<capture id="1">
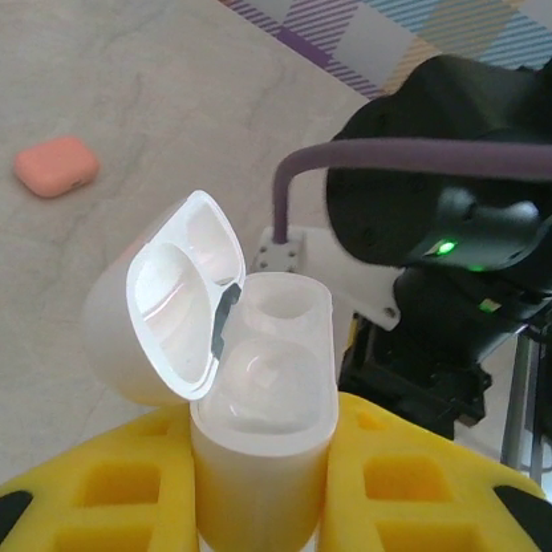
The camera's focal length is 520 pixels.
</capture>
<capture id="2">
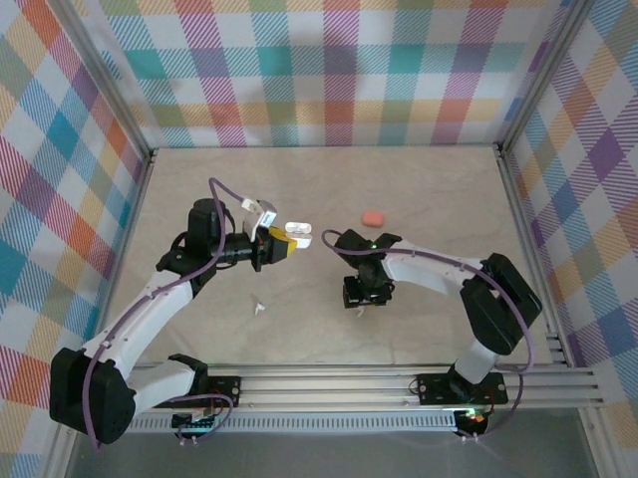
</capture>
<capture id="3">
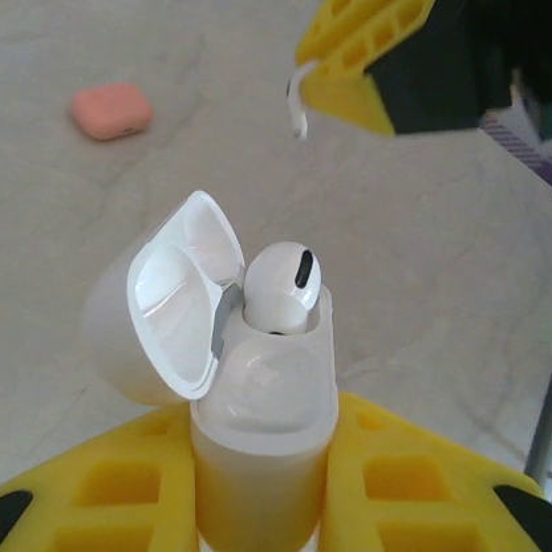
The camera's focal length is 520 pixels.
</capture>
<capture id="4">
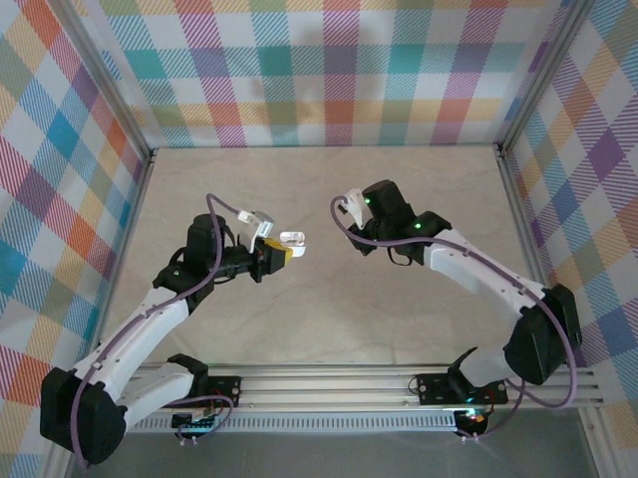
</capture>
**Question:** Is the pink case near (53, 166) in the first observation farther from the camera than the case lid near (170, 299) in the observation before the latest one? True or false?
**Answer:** true

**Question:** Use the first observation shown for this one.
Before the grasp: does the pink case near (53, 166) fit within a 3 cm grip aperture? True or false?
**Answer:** false

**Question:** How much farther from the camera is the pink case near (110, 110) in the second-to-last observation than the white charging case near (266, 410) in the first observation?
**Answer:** 32.3 cm

